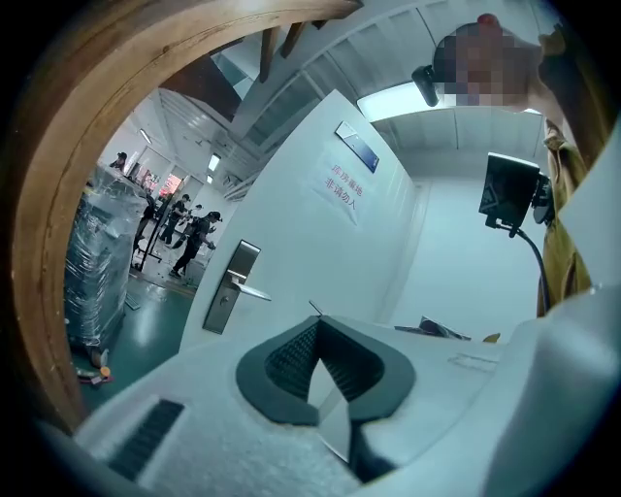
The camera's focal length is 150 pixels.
how far away is the spot at column 258, row 257 from the camera in this shot
Roughly is fine. -> 46 cm
What's the distance from my viewpoint to the spot at column 228, row 161? Roughly is fine. -> 258 cm
In this picture, how far from the camera is the spot at column 256, row 229? Roughly is fine. -> 45 cm
Is the spot at column 337, row 171 less than 30 cm out from the lens? Reply YES or NO. -> NO
Can you tell how far the spot at column 249, row 278 is from the camera? Roughly is fine. -> 46 cm
